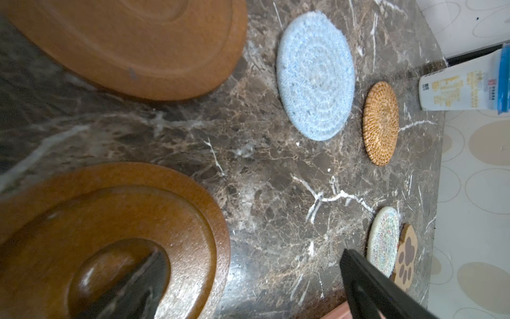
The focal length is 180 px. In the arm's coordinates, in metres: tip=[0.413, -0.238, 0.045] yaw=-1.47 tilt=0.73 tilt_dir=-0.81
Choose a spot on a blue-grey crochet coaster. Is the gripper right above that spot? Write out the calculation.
Blue-grey crochet coaster: at (314, 60)
Spot straight below the gripper: (230, 241)
Gap right in the picture ≈ 0.083 m
Gap up in the picture ≈ 0.129 m
Picture right, in the arm's axes = (cos(yaw), sin(yaw)) = (cos(-1.47), sin(-1.47)) = (0.101, -0.995)
Picture up, in the arm's axes = (-sin(yaw), cos(yaw)) = (0.995, 0.101)
Move = gap right × picture right + gap up × picture up = 0.083 × (0.101, -0.995) + 0.129 × (0.995, 0.101) = (0.137, -0.070) m
New position = tip + move = (0.413, -0.238) + (0.137, -0.070) = (0.550, -0.308) m
Distance to move = √(0.137² + (-0.070)²) = 0.154 m
Lined up (within 0.02 m)? 0.154 ≥ 0.02, so no
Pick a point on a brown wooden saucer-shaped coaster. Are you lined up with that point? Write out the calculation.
Brown wooden saucer-shaped coaster: at (381, 106)
Spot straight below the gripper: (230, 241)
Gap right in the picture ≈ 0.229 m
Gap up in the picture ≈ 0.109 m
Picture right, in the arm's axes = (cos(yaw), sin(yaw)) = (cos(-1.47), sin(-1.47)) = (0.101, -0.995)
Picture up, in the arm's axes = (-sin(yaw), cos(yaw)) = (0.995, 0.101)
Move = gap right × picture right + gap up × picture up = 0.229 × (0.101, -0.995) + 0.109 × (0.995, 0.101) = (0.132, -0.217) m
New position = tip + move = (0.413, -0.238) + (0.132, -0.217) = (0.545, -0.455) m
Distance to move = √(0.132² + (-0.217)²) = 0.254 m
Lined up (within 0.02 m)? 0.254 ≥ 0.02, so no
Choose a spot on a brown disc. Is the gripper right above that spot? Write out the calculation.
Brown disc: at (153, 49)
Spot straight below the gripper: (230, 241)
Gap right in the picture ≈ -0.041 m
Gap up in the picture ≈ 0.101 m
Picture right, in the arm's axes = (cos(yaw), sin(yaw)) = (cos(-1.47), sin(-1.47)) = (0.101, -0.995)
Picture up, in the arm's axes = (-sin(yaw), cos(yaw)) = (0.995, 0.101)
Move = gap right × picture right + gap up × picture up = -0.041 × (0.101, -0.995) + 0.101 × (0.995, 0.101) = (0.096, 0.051) m
New position = tip + move = (0.413, -0.238) + (0.096, 0.051) = (0.509, -0.187) m
Distance to move = √(0.096² + 0.051²) = 0.109 m
Lined up (within 0.02 m)? 0.109 ≥ 0.02, so no
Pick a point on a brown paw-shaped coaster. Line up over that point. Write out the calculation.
Brown paw-shaped coaster: at (402, 275)
Spot straight below the gripper: (230, 241)
Gap right in the picture ≈ 0.354 m
Gap up in the picture ≈ -0.158 m
Picture right, in the arm's axes = (cos(yaw), sin(yaw)) = (cos(-1.47), sin(-1.47)) = (0.101, -0.995)
Picture up, in the arm's axes = (-sin(yaw), cos(yaw)) = (0.995, 0.101)
Move = gap right × picture right + gap up × picture up = 0.354 × (0.101, -0.995) + (-0.158) × (0.995, 0.101) = (-0.121, -0.368) m
New position = tip + move = (0.413, -0.238) + (-0.121, -0.368) = (0.292, -0.606) m
Distance to move = √((-0.121)² + (-0.368)²) = 0.387 m
Lined up already (within 0.02 m)? 0.387 ≥ 0.02, so no
